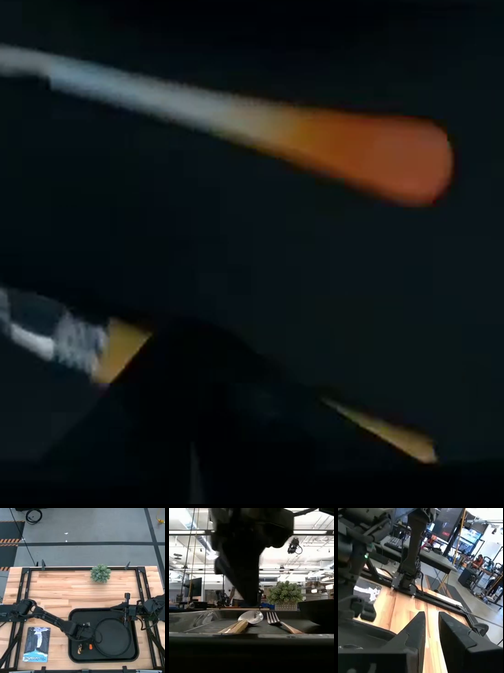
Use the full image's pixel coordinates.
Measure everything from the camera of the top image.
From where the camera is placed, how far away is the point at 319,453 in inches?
2.49

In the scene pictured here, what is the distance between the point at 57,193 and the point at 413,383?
0.358ft

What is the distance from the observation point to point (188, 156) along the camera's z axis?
137mm

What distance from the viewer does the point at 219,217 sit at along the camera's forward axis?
143mm

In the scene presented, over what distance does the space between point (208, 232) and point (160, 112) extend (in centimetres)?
3.0

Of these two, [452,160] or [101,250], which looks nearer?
[101,250]

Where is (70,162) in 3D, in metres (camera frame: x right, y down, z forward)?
(-0.040, -0.020, 0.127)

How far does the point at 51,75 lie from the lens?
0.402 ft

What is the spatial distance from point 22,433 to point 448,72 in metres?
0.14

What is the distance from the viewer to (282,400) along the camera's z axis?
7.5 cm

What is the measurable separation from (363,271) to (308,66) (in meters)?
0.05

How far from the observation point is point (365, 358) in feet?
0.54

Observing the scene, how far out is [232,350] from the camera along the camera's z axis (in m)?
0.09

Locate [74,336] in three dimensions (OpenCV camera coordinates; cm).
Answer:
(-4.1, 1.9, 13.2)

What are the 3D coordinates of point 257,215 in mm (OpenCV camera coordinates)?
(1, -9, 146)

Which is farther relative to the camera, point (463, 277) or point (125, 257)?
point (463, 277)

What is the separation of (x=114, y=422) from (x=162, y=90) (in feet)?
0.28

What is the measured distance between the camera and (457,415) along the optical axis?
18.0 cm

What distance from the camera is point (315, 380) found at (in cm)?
16.0

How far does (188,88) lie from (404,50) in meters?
0.06

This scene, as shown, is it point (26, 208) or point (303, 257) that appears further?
point (303, 257)
